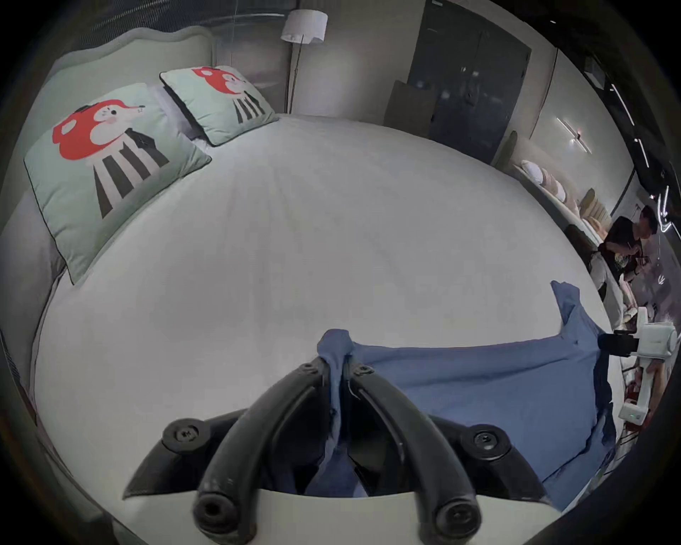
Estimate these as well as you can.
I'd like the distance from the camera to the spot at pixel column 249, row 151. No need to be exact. around 438 millimeters
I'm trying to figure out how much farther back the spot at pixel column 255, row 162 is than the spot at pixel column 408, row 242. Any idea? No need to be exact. around 113 millimeters
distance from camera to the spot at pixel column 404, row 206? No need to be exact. around 334 millimeters
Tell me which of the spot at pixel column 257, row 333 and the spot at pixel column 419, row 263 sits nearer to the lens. the spot at pixel column 257, row 333
